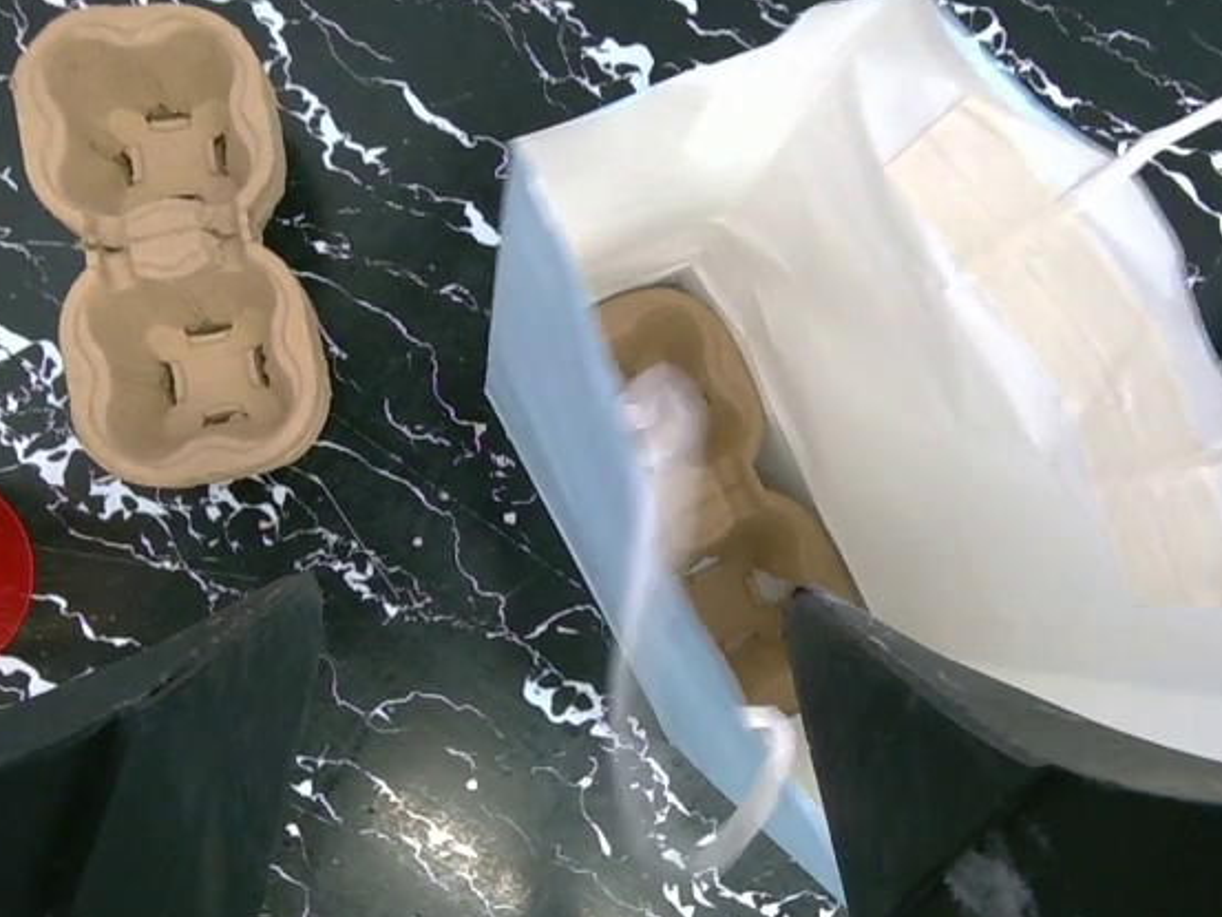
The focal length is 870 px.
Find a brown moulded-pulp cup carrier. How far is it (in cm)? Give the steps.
Location: (146, 102)
Edge pixels: (128, 7), (215, 481)
Size in the image = √((215 − 128)² + (481 − 7)²) = 482 px
Physical size ≈ 21.6 cm
Depth = focal length × physical size ÷ size in the image = 870 × 21.6 ÷ 482 = 39.0 cm
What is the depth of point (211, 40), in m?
0.389
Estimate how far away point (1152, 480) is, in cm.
23.4
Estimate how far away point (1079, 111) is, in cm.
50.1
